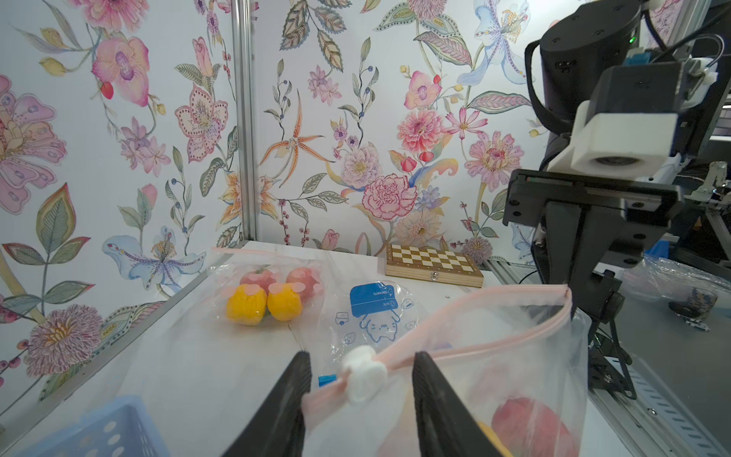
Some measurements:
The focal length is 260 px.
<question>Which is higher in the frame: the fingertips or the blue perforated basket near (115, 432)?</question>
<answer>In the frame, the fingertips appear higher than the blue perforated basket near (115, 432).</answer>
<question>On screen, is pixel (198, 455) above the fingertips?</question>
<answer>No.</answer>
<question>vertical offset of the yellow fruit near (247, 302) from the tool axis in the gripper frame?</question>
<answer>In the gripper frame, the vertical correction needed to align with the yellow fruit near (247, 302) is 210 mm down.</answer>
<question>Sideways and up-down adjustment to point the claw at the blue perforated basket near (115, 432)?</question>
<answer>Go 225 mm to the left and 177 mm down.</answer>
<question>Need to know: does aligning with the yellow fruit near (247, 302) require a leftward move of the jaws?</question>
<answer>yes</answer>
